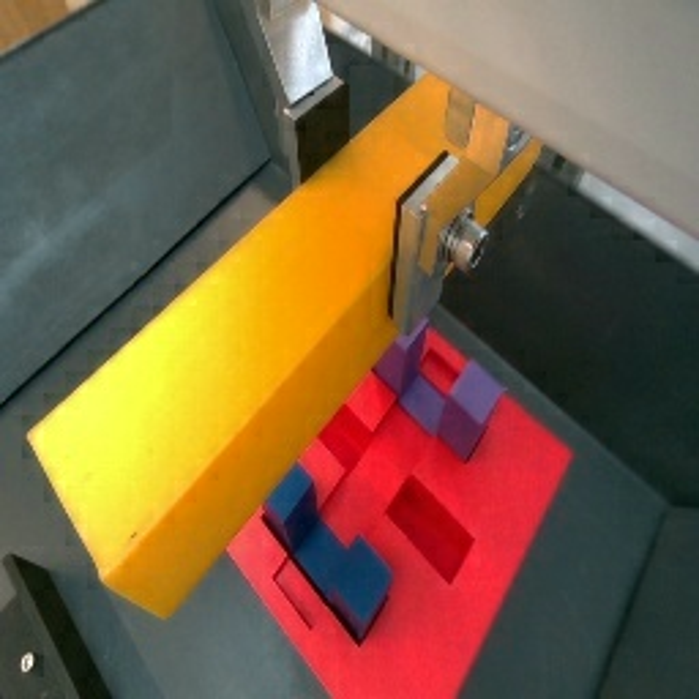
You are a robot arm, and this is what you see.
(1) how far away is point (547, 495) from the camera in this shot
Solution: 33.8 centimetres
(2) distance from camera to the board @ (462, 495)?
Solution: 34.1 centimetres
(3) Of point (673, 290) and point (383, 225), which lies nearer to the camera?
Solution: Point (383, 225)
(4) In this picture, how far from the camera is point (329, 662)?
Solution: 29.4 centimetres
(5) In this image, which is closer: point (424, 602) or point (632, 402)?
Solution: Point (424, 602)
(6) Give me the depth of point (165, 653).
Solution: 34.6 centimetres
